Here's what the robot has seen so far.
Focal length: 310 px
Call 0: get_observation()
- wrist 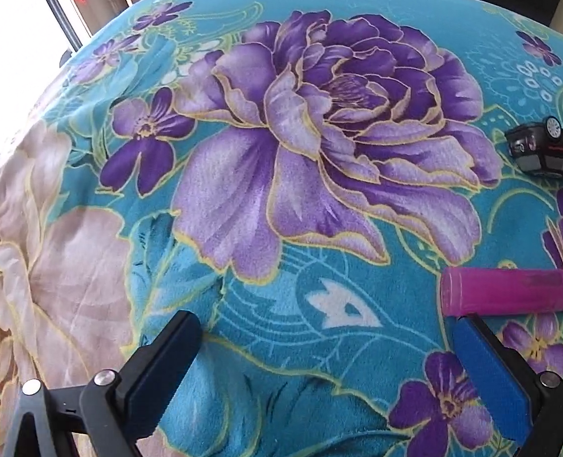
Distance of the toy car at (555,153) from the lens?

About 0.098 meters

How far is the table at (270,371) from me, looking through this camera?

About 0.107 meters

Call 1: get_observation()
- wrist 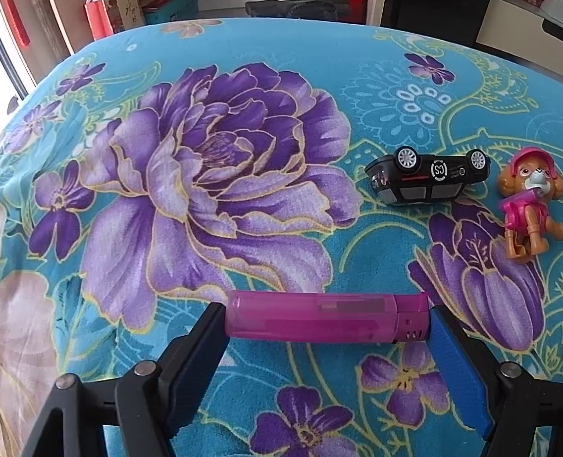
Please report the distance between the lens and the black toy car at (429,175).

About 0.137 meters

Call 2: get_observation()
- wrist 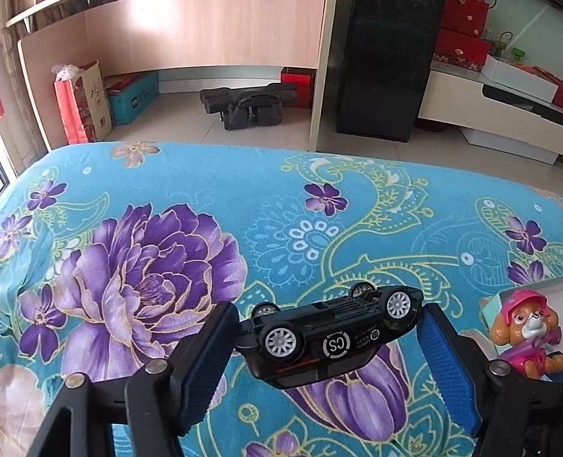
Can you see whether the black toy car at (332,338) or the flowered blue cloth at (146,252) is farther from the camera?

The flowered blue cloth

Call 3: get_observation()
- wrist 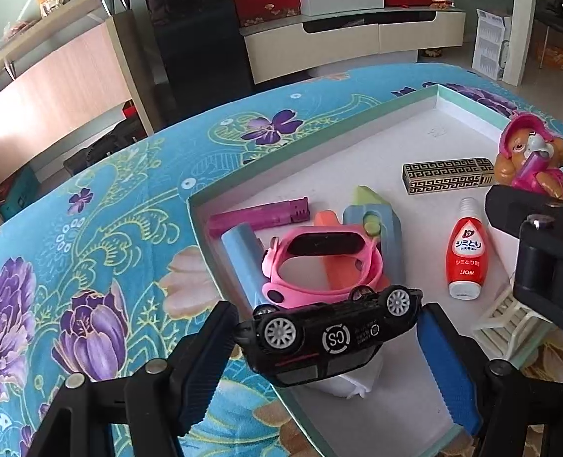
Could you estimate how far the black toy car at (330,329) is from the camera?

About 0.093 meters

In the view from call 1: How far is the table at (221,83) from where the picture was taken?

About 0.221 meters

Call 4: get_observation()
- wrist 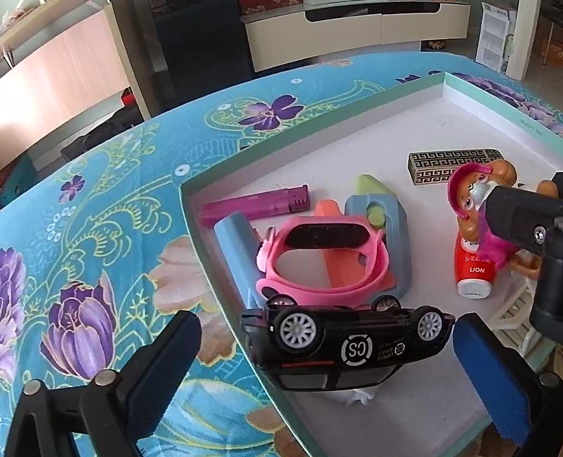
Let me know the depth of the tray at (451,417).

About 0.112 meters

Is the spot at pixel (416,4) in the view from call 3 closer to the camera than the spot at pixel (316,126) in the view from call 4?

No

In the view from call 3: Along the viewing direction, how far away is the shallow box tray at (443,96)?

About 0.282 meters

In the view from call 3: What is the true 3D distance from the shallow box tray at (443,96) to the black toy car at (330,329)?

About 0.309 meters

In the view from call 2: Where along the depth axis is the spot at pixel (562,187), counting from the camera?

About 1.076 meters

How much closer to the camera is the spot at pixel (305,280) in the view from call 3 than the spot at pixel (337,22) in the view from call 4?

0.906 meters

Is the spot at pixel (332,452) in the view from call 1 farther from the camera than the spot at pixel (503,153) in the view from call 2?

No

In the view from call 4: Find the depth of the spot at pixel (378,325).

About 0.085 meters

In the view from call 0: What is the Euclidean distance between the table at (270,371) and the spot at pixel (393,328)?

About 0.050 meters

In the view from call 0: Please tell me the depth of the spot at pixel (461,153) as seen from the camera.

About 0.132 meters

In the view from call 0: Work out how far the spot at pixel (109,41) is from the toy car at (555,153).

About 0.387 meters

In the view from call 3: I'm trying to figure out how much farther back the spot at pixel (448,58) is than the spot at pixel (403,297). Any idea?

About 1.365 meters

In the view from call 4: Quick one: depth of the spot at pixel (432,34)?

About 1.265 meters

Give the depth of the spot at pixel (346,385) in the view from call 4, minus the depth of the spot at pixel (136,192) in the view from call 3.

-0.204 meters

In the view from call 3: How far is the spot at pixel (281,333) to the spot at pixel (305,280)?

About 0.106 meters

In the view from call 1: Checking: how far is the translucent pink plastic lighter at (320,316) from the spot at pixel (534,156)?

About 0.164 meters

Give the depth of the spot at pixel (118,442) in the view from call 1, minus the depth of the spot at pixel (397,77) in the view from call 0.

-0.054 meters

